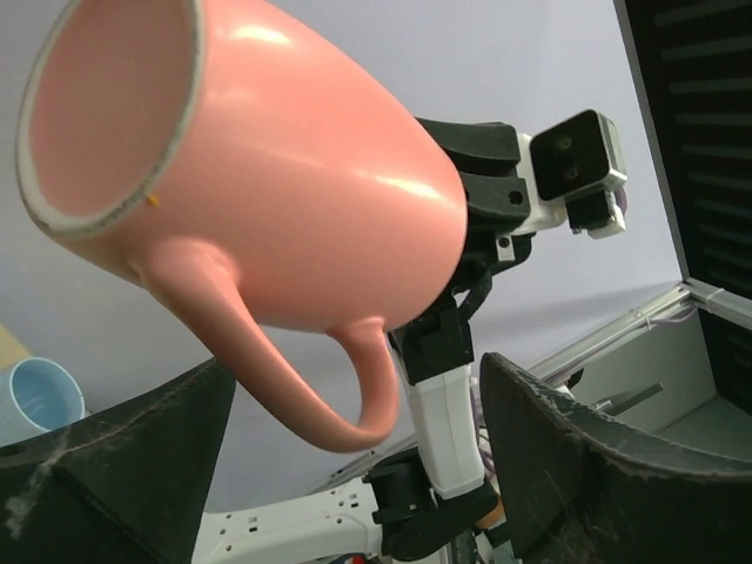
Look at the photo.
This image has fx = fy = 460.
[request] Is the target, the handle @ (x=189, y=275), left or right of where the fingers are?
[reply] left
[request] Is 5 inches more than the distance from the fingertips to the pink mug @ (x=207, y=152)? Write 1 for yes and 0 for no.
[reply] 1
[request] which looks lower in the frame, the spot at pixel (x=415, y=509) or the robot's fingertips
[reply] the spot at pixel (x=415, y=509)
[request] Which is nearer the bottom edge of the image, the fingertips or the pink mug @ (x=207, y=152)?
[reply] the fingertips
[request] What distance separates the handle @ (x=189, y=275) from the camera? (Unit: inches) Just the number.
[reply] 3.4
